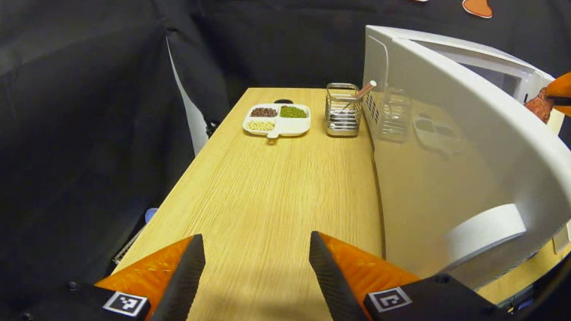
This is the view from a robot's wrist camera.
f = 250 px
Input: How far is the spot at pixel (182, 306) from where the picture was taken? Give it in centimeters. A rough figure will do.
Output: Somewhere near 8 centimeters.
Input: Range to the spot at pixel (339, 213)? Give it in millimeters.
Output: Maybe 361 millimeters.
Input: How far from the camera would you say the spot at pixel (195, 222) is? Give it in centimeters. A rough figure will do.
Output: Around 34 centimeters.
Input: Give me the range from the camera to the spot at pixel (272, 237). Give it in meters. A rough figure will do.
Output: Estimated at 0.32 meters.
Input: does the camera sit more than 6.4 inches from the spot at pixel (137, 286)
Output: No.
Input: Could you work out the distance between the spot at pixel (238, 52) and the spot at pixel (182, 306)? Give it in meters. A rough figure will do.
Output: I get 0.91 meters.
